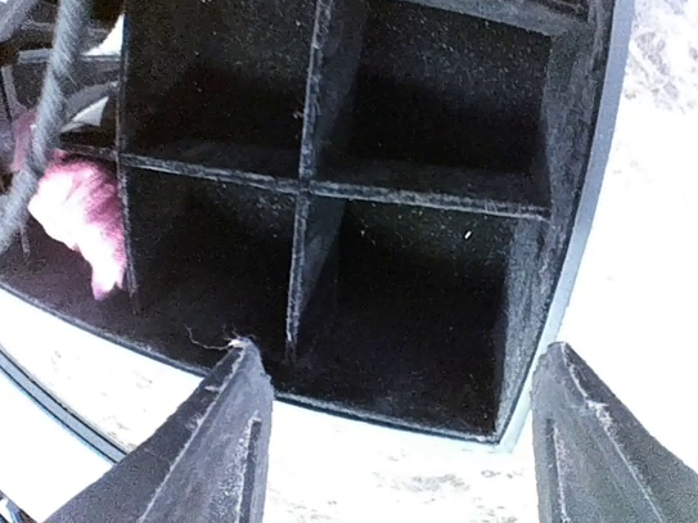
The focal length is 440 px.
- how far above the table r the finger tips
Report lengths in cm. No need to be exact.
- approx. 12 centimeters
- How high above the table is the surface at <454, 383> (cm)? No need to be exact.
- approx. 5 centimeters
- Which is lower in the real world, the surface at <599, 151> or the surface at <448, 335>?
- the surface at <448, 335>
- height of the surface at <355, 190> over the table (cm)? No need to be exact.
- approx. 5 centimeters
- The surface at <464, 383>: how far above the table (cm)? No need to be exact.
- approx. 5 centimeters
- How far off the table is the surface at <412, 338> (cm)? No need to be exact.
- approx. 3 centimeters
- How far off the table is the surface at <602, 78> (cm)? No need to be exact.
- approx. 7 centimeters
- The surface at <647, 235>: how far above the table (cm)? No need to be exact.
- approx. 0 centimeters
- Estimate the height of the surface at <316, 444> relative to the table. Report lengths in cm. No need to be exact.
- approx. 0 centimeters
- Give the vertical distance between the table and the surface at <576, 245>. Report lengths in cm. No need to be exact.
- approx. 7 centimeters
